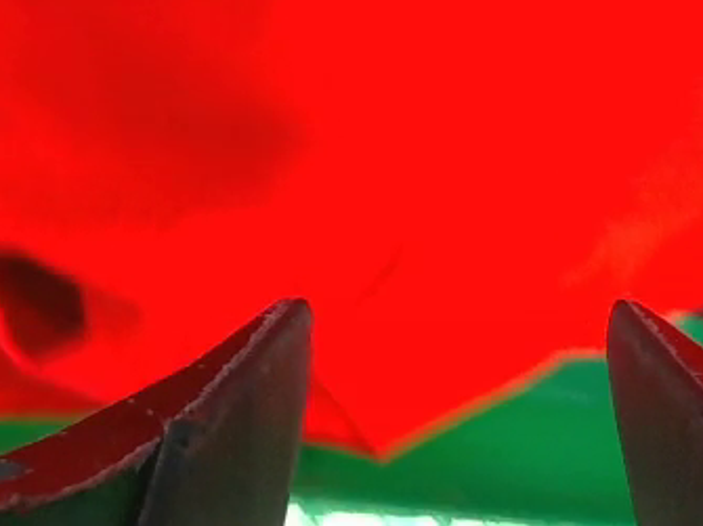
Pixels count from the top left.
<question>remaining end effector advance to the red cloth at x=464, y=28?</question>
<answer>I'd say 5.8 cm.</answer>
